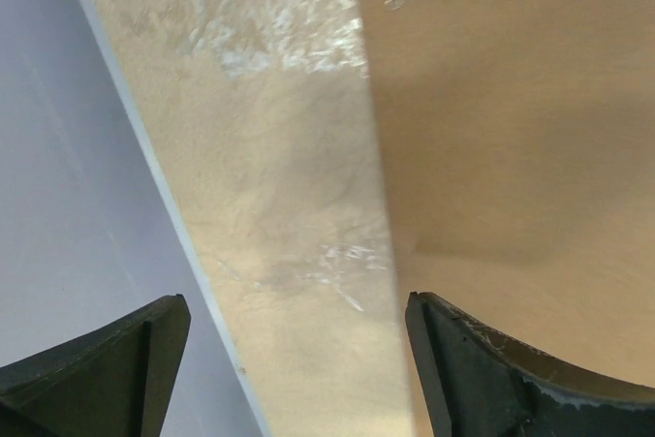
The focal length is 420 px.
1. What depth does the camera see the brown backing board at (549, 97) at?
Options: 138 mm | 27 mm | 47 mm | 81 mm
138 mm
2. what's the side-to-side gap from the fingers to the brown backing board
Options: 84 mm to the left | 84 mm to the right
84 mm to the right
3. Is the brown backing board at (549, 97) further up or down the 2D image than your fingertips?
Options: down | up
up
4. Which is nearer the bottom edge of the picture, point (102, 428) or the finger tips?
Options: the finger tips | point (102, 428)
point (102, 428)
